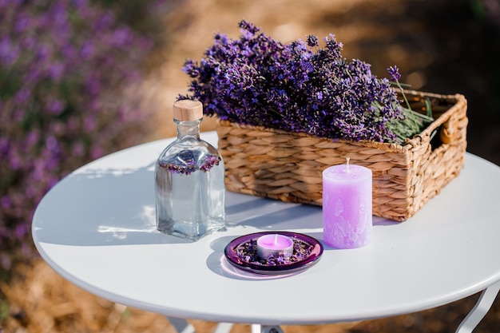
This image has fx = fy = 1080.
<question>Across, is the glass bottle located at (188, 180) bigger than 0.3 ft?</question>
<answer>No.</answer>
<question>Please, the length of the wicker basket located at (385, 160)?</question>
<answer>1.0 ft.</answer>
<question>Estimate the physical length of the purple ceramic dish located at (274, 267) from the picture.</question>
<answer>0.3 ft.</answer>
<question>What is the longest dimension of the glass bottle located at (188, 180)?</question>
<answer>0.5 ft.</answer>
<question>What is the Euclidean distance between the purple ceramic dish located at (274, 267) and the wicker basket located at (385, 160)?</question>
<answer>0.7 ft.</answer>
